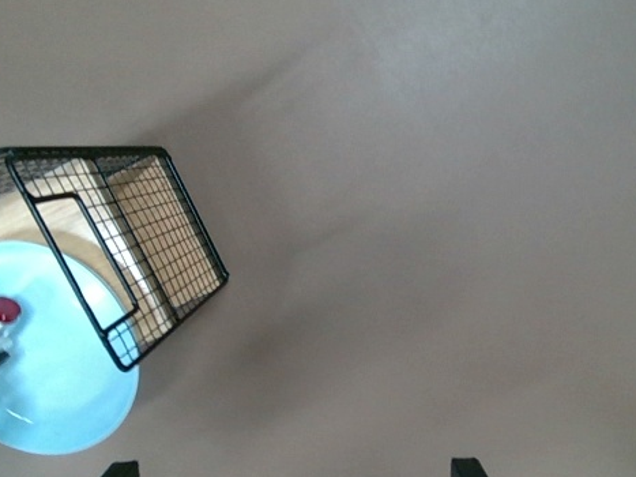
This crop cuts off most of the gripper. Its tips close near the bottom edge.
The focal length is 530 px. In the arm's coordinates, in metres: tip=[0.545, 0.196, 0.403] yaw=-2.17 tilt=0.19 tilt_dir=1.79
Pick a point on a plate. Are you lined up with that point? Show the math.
Plate: at (55, 405)
Spot straight below the gripper: (366, 237)
Gap right in the picture ≈ -0.261 m
Gap up in the picture ≈ -0.119 m
Picture right, in the arm's axes = (cos(yaw), sin(yaw)) = (cos(-2.17), sin(-2.17)) = (-0.564, -0.826)
Picture up, in the arm's axes = (-sin(yaw), cos(yaw)) = (0.826, -0.564)
Move = gap right × picture right + gap up × picture up = -0.261 × (-0.564, -0.826) + (-0.119) × (0.826, -0.564) = (0.049, 0.283) m
Goal = tip + move = (0.545, 0.196) + (0.049, 0.283) = (0.594, 0.479) m
Distance to move = √(0.049² + 0.283²) = 0.287 m
Lined up (within 0.02 m)? 0.287 ≥ 0.02, so no
